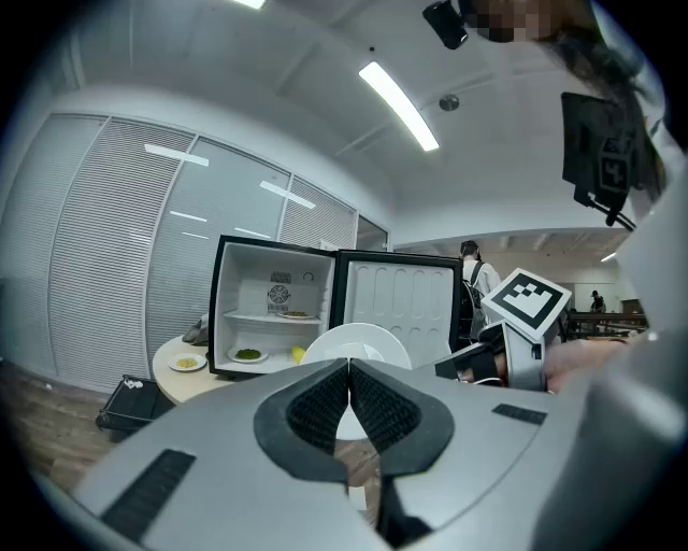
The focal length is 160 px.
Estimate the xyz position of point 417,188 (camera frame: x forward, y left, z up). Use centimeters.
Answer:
(282.4, -140.9, 174.3)

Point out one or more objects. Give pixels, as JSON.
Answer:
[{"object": "plate", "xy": [366, 338]}]

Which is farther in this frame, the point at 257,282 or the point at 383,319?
the point at 257,282

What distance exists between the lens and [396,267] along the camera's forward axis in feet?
1.659

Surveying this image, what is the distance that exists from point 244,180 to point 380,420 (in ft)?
6.501

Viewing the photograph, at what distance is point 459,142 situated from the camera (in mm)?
1899

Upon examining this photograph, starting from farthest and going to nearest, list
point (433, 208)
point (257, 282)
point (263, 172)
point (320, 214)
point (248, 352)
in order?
point (433, 208) > point (320, 214) > point (263, 172) > point (257, 282) > point (248, 352)

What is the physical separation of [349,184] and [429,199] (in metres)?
1.510

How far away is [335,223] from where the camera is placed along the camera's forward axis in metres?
2.211

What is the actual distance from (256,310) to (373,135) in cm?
290.3

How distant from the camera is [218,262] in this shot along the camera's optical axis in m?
0.446

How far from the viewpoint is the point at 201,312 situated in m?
1.159

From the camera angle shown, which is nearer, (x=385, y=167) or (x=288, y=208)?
(x=288, y=208)

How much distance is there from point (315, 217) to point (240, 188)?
93.4cm

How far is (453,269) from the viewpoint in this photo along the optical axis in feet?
1.530

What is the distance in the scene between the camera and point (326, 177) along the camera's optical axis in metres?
2.081

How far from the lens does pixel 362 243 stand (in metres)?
2.725

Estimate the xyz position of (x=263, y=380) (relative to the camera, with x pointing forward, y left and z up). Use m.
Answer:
(0.073, 0.044, -0.055)
